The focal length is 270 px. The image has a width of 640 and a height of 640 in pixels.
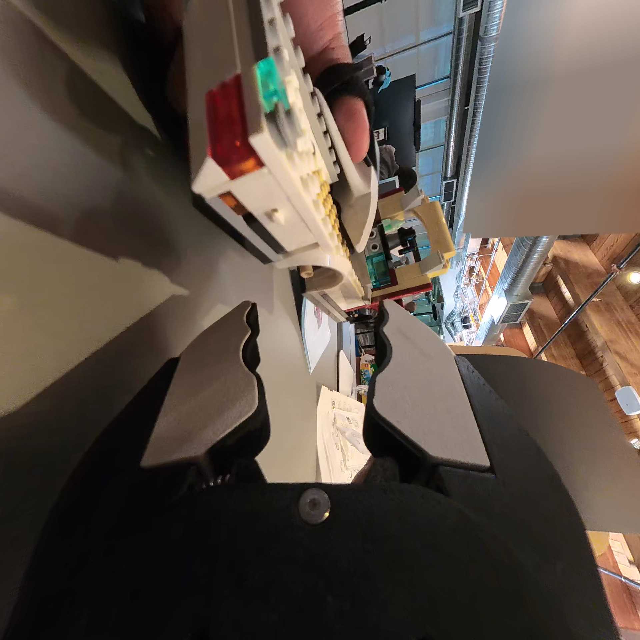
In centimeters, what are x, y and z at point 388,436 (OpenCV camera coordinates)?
(1.7, 3.0, 6.8)

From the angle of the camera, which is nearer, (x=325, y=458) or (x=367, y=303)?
(x=367, y=303)

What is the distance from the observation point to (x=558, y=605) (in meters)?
0.041

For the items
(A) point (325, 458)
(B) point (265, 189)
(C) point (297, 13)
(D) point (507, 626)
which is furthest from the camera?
(A) point (325, 458)

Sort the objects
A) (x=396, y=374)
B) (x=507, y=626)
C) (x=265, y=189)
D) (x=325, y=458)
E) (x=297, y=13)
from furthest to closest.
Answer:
(x=325, y=458) > (x=297, y=13) > (x=396, y=374) > (x=265, y=189) > (x=507, y=626)

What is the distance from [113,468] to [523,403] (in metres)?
0.636

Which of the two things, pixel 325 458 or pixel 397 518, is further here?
pixel 325 458

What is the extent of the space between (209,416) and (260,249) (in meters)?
0.049

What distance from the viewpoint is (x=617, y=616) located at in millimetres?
3194

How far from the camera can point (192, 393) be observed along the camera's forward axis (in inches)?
3.05

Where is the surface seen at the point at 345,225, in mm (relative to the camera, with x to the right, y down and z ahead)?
(13, -48, 135)

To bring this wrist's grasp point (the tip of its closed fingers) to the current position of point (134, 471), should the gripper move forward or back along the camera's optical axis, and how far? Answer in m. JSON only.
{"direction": "back", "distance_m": 0.085}

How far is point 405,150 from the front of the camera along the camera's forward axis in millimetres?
4486

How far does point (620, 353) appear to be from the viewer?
2754 millimetres

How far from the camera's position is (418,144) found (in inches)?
182.24

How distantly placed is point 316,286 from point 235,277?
102mm

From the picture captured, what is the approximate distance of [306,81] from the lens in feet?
0.309

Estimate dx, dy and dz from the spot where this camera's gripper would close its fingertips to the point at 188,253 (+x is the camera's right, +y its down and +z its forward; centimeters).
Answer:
(-7.3, -2.9, 0.7)

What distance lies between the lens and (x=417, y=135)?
4636 mm

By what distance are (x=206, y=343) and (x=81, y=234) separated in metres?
0.062

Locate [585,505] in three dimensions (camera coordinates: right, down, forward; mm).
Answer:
(409, 285, 413)

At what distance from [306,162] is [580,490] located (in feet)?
2.073

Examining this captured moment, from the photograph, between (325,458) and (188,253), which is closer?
(188,253)

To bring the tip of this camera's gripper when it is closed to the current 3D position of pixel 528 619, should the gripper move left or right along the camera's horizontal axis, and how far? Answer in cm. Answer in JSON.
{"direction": "right", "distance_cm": 3.0}

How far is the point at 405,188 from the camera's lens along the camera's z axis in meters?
2.008

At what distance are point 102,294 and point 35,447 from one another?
53 mm

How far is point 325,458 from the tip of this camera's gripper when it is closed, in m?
0.244
